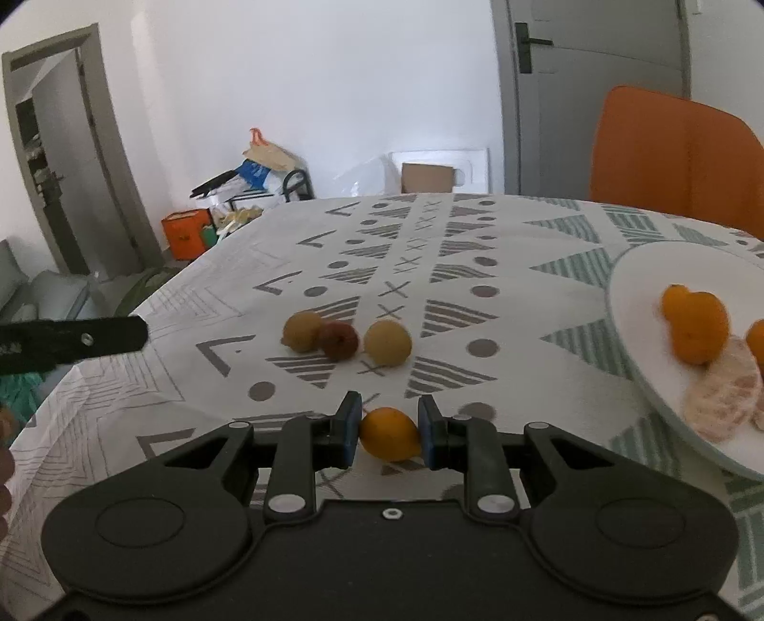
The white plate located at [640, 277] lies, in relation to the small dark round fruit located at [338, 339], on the right side of it in the image.
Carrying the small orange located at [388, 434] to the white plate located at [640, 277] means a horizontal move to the right in the frame.
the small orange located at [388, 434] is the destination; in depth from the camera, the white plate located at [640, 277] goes closer
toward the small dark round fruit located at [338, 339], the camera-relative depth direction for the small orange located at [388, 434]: farther
